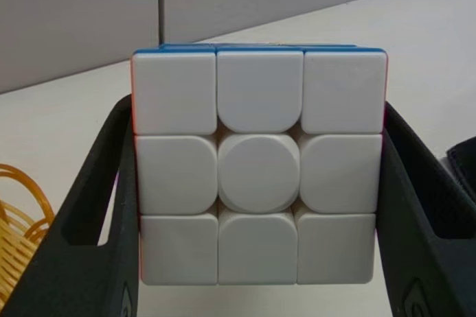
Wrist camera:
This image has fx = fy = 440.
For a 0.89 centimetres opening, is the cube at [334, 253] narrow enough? No
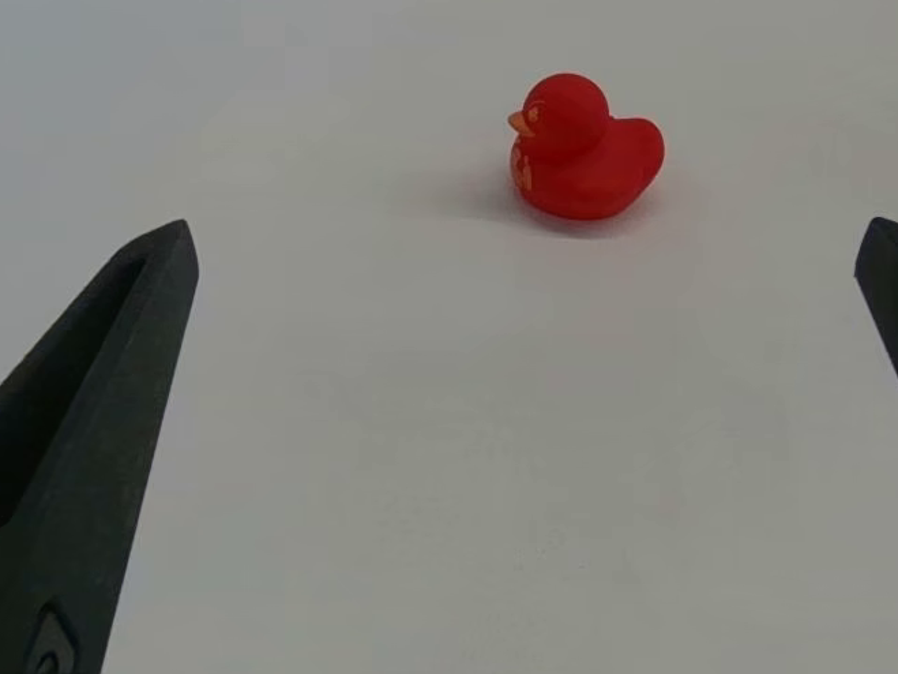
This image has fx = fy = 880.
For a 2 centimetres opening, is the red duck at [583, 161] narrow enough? No
